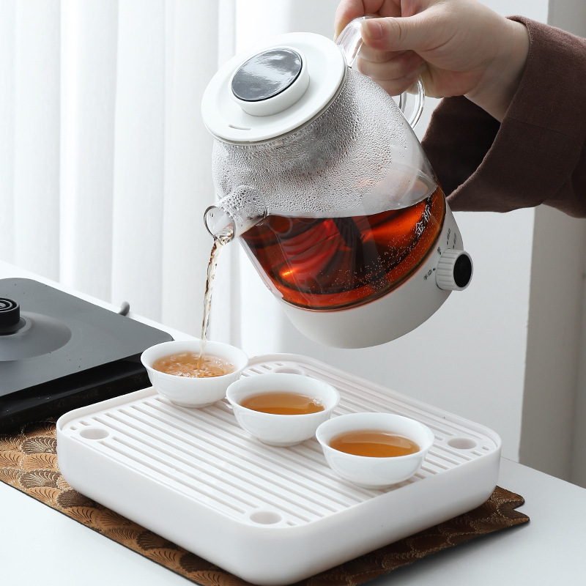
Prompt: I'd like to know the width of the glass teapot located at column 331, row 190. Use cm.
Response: 13.8 centimetres.

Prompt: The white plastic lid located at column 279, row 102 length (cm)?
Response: 8.8 centimetres.

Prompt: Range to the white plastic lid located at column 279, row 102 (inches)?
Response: 28.8 inches.

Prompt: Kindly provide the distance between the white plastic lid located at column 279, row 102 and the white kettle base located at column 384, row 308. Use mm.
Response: 155 millimetres.

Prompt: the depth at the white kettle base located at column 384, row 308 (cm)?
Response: 80.7 centimetres.

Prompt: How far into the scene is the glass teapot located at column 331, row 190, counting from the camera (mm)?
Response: 777 millimetres.

